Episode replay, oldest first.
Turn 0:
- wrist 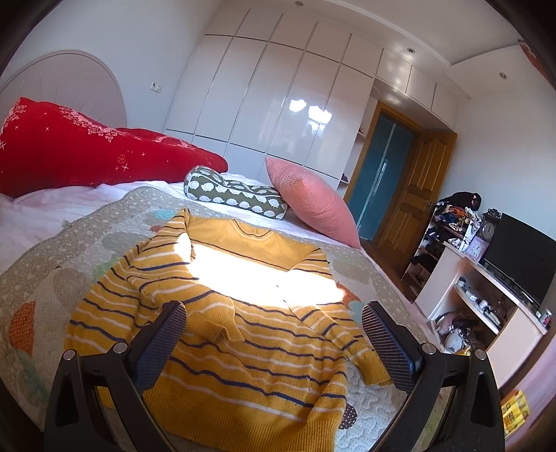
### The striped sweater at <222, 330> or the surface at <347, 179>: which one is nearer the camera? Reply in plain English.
When the striped sweater at <222, 330> and the surface at <347, 179> are compared by distance to the camera, the closer is the striped sweater at <222, 330>.

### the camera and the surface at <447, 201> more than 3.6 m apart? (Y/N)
N

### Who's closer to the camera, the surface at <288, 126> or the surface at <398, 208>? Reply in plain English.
Of the surface at <288, 126> and the surface at <398, 208>, the shallower in depth is the surface at <288, 126>.

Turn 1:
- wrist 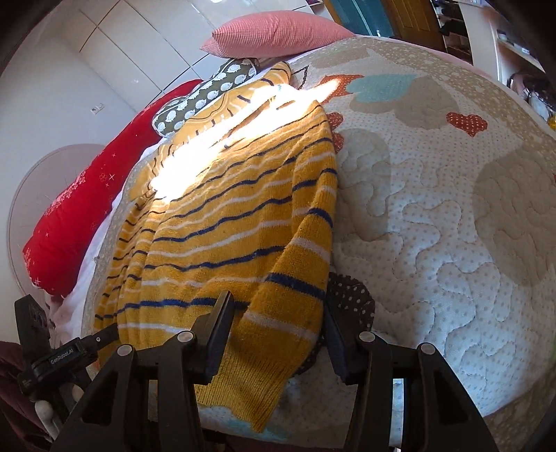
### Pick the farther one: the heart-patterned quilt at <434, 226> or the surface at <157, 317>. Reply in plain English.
Between the heart-patterned quilt at <434, 226> and the surface at <157, 317>, the more distant from the lens is the surface at <157, 317>.

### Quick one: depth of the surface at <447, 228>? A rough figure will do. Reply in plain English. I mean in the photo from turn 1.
The distance between the lens and the surface at <447, 228> is 0.1 m.

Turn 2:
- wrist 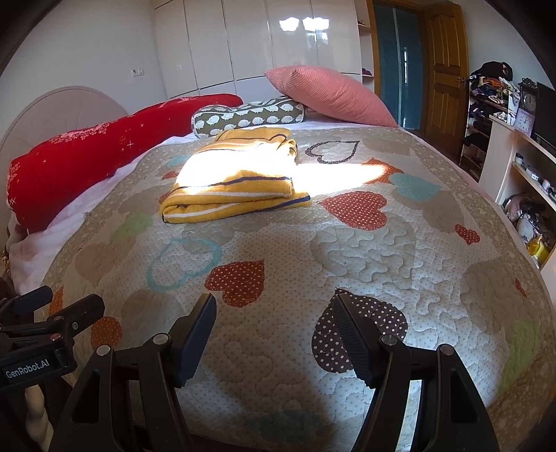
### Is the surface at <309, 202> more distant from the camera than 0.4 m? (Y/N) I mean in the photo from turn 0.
Y

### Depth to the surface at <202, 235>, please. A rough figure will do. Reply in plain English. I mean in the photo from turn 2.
From the lens, the surface at <202, 235> is about 0.3 m away.

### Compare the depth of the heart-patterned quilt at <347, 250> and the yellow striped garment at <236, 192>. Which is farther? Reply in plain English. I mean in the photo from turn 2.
Of the heart-patterned quilt at <347, 250> and the yellow striped garment at <236, 192>, the one sitting further away is the yellow striped garment.

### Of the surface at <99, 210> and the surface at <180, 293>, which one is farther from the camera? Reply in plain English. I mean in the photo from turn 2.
Of the surface at <180, 293> and the surface at <99, 210>, the camera is farther from the surface at <99, 210>.

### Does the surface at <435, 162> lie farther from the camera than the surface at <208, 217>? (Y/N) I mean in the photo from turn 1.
N

